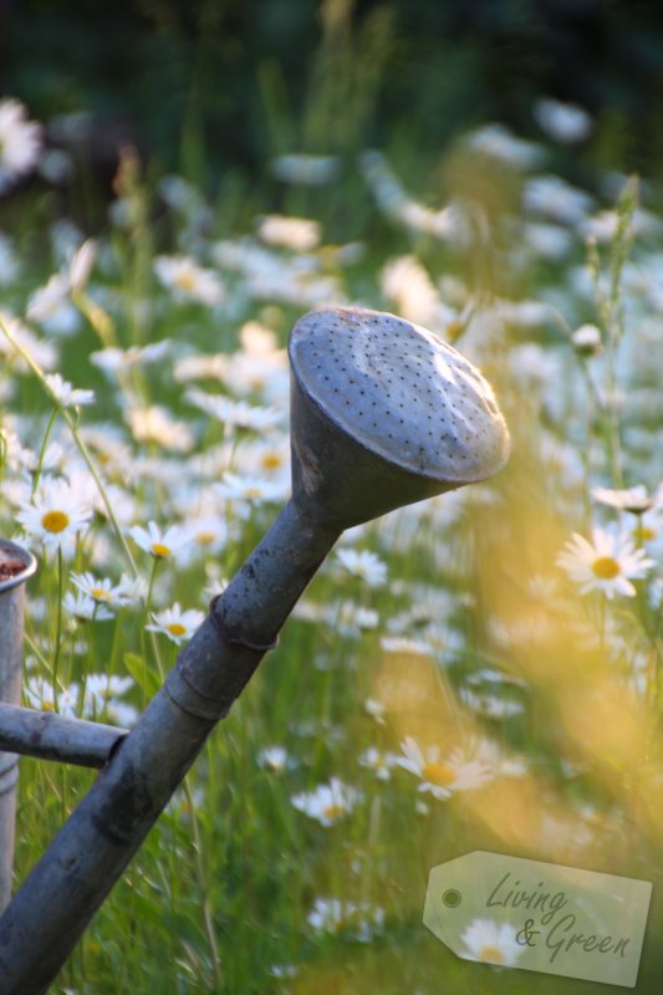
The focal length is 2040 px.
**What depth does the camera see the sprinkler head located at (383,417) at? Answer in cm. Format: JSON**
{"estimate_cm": 78.6}

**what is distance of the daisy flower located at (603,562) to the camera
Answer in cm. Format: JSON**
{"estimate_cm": 109.4}

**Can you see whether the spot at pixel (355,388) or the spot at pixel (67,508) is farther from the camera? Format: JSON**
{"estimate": "spot at pixel (67,508)"}

